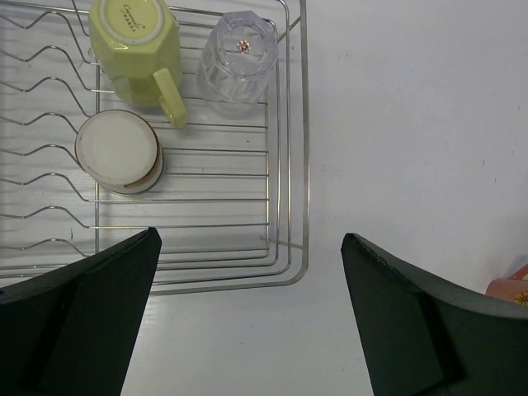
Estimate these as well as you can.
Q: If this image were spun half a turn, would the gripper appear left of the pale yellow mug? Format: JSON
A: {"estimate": "yes"}
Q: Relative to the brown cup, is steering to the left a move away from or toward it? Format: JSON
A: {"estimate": "toward"}
